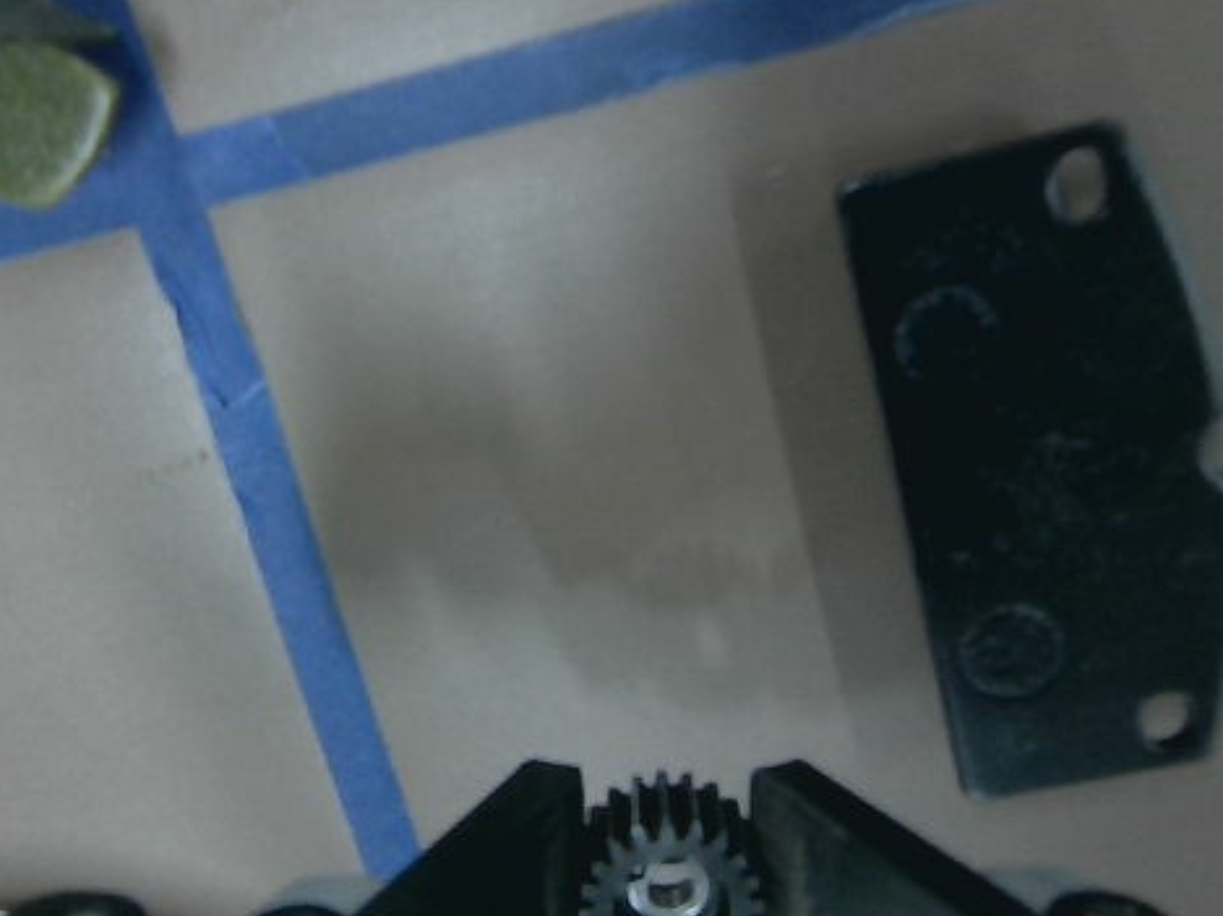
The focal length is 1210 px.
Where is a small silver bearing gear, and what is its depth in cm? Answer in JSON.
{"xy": [671, 896], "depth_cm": 14.1}
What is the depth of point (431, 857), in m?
0.119
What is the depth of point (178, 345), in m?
0.166
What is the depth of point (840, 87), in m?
0.151
